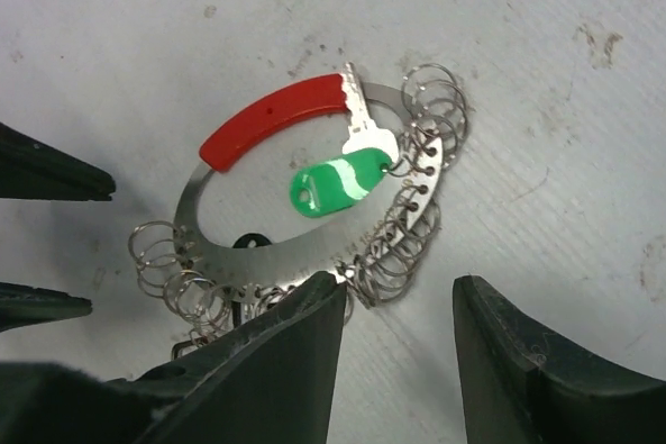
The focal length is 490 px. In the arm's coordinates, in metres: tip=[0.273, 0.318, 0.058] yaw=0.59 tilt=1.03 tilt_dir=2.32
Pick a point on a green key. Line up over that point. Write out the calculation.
Green key: pixel (335, 182)
Going straight down, the gripper lands at: (430, 285)
Error right in the image ≈ -0.041 m
Error up in the image ≈ 0.044 m
Image right, in the arm's axes = (cos(yaw), sin(yaw)) = (cos(0.59), sin(0.59)) = (0.831, 0.556)
Image up, in the arm's axes = (-sin(yaw), cos(yaw)) = (-0.556, 0.831)
Move = error right × image right + error up × image up = -0.041 × (0.831, 0.556) + 0.044 × (-0.556, 0.831) = (-0.059, 0.014) m
Goal = tip + move = (0.273, 0.318) + (-0.059, 0.014) = (0.214, 0.332) m
Length of the move = √((-0.059)² + 0.014²) = 0.061 m
Lined up to begin with (within 0.02 m)? 0.061 ≥ 0.02, so no
